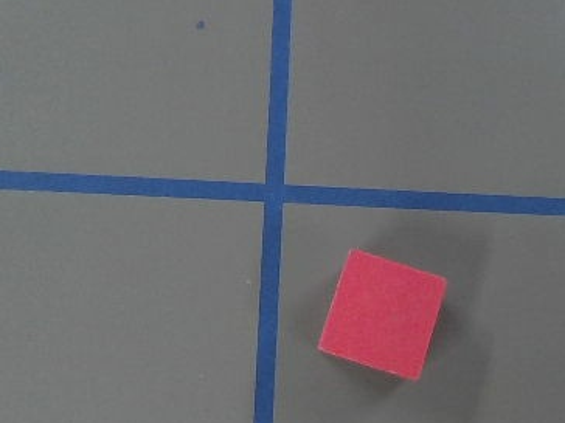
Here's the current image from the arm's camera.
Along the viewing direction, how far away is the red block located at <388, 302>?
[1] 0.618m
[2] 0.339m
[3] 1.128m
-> 2
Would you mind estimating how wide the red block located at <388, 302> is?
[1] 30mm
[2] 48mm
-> 2
